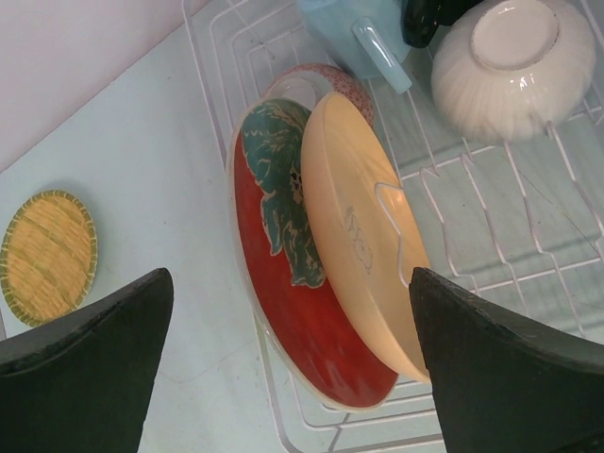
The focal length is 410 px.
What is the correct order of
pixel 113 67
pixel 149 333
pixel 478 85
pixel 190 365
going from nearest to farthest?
1. pixel 149 333
2. pixel 478 85
3. pixel 190 365
4. pixel 113 67

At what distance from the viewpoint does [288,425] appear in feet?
1.298

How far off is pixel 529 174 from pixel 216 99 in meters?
0.337

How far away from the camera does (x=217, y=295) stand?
0.442 m

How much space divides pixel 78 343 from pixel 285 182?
20.1 centimetres

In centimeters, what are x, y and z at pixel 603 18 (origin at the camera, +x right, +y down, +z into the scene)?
(25.1, -17.4, 34.0)

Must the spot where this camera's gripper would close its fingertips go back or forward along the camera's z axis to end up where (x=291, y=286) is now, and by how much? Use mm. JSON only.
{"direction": "forward", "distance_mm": 95}

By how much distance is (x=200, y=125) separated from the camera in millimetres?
477

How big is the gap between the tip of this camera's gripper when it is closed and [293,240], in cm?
11.4

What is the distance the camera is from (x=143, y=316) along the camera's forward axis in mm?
119

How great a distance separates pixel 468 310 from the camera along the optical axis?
100 millimetres

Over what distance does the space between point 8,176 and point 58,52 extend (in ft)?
0.762

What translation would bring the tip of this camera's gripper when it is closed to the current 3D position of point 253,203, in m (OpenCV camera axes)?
(-0.023, -0.031, 0.078)

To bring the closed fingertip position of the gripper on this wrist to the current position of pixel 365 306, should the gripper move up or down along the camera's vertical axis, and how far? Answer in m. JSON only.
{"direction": "down", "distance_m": 0.019}

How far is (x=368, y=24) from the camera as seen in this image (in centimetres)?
30.5

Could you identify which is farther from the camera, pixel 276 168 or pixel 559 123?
pixel 559 123

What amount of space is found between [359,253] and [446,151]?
22.4 cm

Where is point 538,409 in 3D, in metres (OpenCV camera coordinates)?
(0.042, 0.032, 0.072)

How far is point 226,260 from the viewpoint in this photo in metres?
0.443

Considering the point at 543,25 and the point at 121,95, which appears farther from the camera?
the point at 121,95

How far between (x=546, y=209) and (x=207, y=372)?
364 millimetres

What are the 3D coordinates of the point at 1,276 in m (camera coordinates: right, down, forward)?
(-0.413, 0.068, 0.545)

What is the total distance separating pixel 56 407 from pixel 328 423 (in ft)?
1.145

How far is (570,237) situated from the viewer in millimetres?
330

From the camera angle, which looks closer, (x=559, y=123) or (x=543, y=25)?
(x=543, y=25)

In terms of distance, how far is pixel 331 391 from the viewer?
215 mm

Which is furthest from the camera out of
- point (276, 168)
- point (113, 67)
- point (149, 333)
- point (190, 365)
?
point (113, 67)
